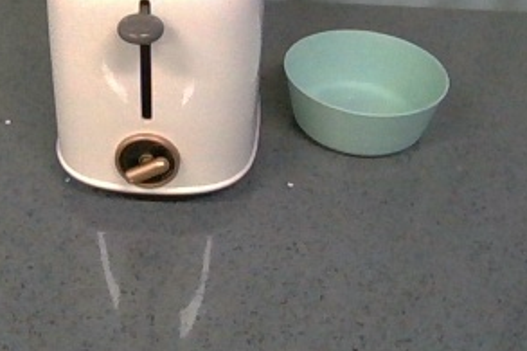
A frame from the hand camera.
Sorting the image centre and the mint bowl near [366, 89] by x ascending, which comes first, the centre or the object? the centre
Cropping away the half of the image without the toaster, which half would be kept, right or left? left
